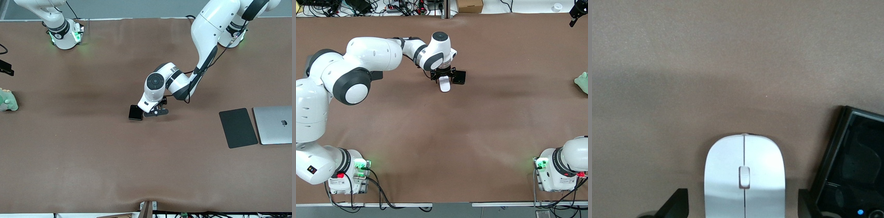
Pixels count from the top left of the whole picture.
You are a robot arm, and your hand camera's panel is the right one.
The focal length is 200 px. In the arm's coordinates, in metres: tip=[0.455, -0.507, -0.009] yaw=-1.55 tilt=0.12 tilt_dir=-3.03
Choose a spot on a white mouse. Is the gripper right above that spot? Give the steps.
White mouse: pixel (744, 195)
Going straight down, the gripper lands at: (743, 202)
Offset right in the picture ≈ 0.003 m
Offset up in the picture ≈ 0.022 m
Picture right, in the arm's axes = (cos(yaw), sin(yaw)) = (cos(-1.55), sin(-1.55)) = (0.021, -1.000)
Picture up, in the arm's axes = (-sin(yaw), cos(yaw)) = (1.000, 0.021)
Move = offset right · picture right + offset up · picture up = 0.003 · (0.021, -1.000) + 0.022 · (1.000, 0.021) = (0.022, -0.003) m
Goal = tip + move = (0.455, -0.507) + (0.022, -0.003) = (0.477, -0.510) m
Distance to move = √(0.022² + (-0.003)²) = 0.022 m
Lined up (within 0.02 m)? 0.022 ≥ 0.02, so no
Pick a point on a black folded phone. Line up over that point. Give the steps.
Black folded phone: pixel (871, 166)
Going straight down, the gripper lands at: (743, 202)
Offset right in the picture ≈ 0.092 m
Offset up in the picture ≈ 0.037 m
Picture right, in the arm's axes = (cos(yaw), sin(yaw)) = (cos(-1.55), sin(-1.55)) = (0.021, -1.000)
Picture up, in the arm's axes = (-sin(yaw), cos(yaw)) = (1.000, 0.021)
Move = offset right · picture right + offset up · picture up = 0.092 · (0.021, -1.000) + 0.037 · (1.000, 0.021) = (0.039, -0.091) m
Goal = tip + move = (0.455, -0.507) + (0.039, -0.091) = (0.494, -0.598) m
Distance to move = √(0.039² + (-0.091)²) = 0.099 m
Lined up to begin with (within 0.02 m)? 0.099 ≥ 0.02, so no
